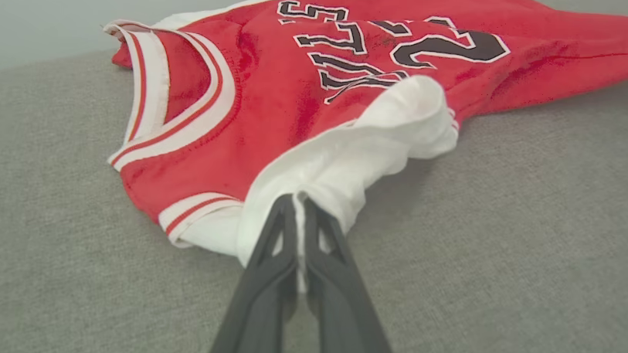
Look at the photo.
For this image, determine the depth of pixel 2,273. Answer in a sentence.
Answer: The range from the camera to pixel 2,273 is 18.4 cm.
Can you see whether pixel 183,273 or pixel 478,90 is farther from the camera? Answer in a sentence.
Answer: Ranking pixel 183,273 and pixel 478,90 by depth, the farther comes out as pixel 478,90.
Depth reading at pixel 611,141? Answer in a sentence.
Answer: The photo places pixel 611,141 at a depth of 24.9 cm.
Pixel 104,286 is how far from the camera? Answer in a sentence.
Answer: The camera depth at pixel 104,286 is 18.0 cm.
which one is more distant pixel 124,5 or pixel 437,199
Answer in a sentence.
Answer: Measured from the camera, the farther of pixel 124,5 and pixel 437,199 is pixel 124,5.
